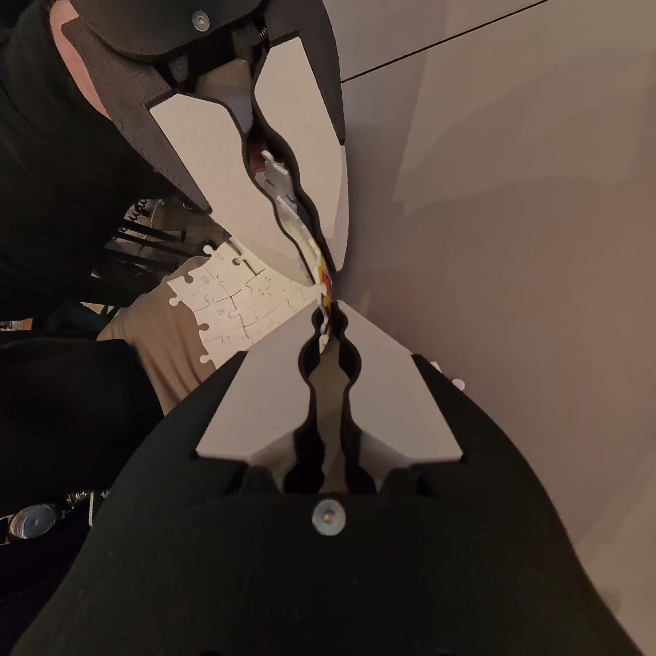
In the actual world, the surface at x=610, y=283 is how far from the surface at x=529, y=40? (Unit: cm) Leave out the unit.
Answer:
11.5
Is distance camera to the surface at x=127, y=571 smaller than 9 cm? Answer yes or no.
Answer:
Yes
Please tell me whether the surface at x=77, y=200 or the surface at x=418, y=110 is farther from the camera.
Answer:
surface at x=77, y=200
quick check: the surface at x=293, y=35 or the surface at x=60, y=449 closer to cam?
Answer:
surface at x=293, y=35
